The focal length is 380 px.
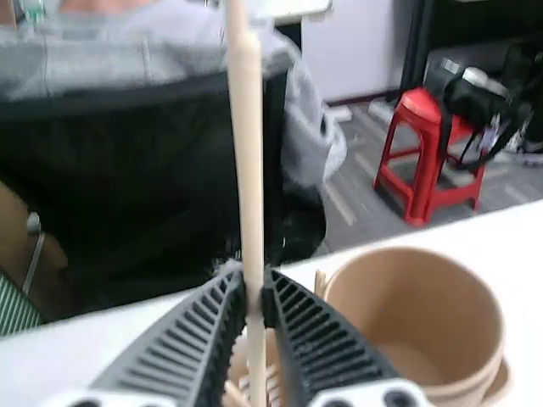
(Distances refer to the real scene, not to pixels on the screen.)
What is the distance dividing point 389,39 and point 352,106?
503mm

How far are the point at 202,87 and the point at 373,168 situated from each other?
5.055ft

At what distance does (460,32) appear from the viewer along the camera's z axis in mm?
2205

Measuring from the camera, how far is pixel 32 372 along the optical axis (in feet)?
1.114

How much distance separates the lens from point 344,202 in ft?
5.568

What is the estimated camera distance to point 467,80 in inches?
54.74

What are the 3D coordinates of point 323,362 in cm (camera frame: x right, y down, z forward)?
(1.3, 3.6, 8.5)

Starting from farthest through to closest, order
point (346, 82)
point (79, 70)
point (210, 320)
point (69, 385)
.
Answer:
point (346, 82)
point (79, 70)
point (69, 385)
point (210, 320)

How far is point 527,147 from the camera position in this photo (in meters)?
1.864

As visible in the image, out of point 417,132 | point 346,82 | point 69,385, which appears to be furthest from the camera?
point 346,82

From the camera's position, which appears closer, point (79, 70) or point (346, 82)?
point (79, 70)

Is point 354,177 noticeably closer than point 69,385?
No

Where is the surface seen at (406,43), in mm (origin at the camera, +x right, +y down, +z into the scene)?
(906, -980, 2447)

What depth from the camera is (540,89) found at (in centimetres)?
188.8

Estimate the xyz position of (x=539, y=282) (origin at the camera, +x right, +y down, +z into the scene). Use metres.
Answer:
(0.254, 0.077, 0.355)

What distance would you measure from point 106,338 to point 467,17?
2477 millimetres

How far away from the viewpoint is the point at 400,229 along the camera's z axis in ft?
5.154

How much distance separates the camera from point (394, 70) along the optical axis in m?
2.548

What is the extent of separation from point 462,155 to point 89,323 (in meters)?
1.507

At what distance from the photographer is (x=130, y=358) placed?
3.35 inches

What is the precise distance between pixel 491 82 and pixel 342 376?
1591 mm

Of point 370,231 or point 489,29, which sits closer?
point 370,231

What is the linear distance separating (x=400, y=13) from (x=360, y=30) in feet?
0.824
